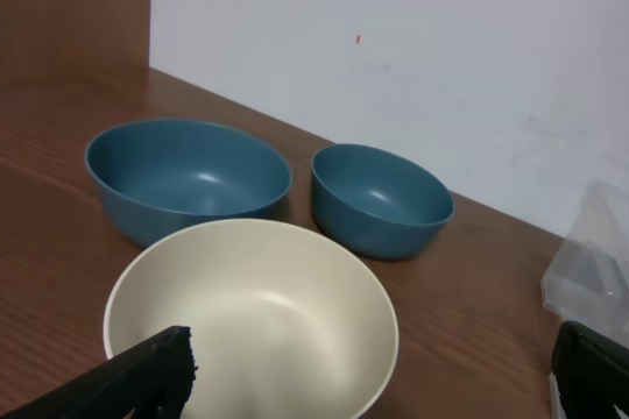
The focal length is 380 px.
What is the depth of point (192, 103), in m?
0.591
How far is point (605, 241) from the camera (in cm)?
28.8
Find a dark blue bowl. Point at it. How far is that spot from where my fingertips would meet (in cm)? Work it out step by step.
Where the fingertips would meet: pixel (362, 344), depth: about 9.5 cm
Dark blue bowl: pixel (185, 174), depth: about 40.2 cm
Forward = object depth - fingertip depth = 40.2 - 9.5 = 30.7 cm
Right of the fingertips: about -19.2 cm
Down from the fingertips: about -7.3 cm
Distance = sqrt(forward^2 + right^2 + down^2) = sqrt(30.7^2 + (-19.2)^2 + (-7.3)^2) = 36.9 cm
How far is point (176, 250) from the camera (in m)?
0.258
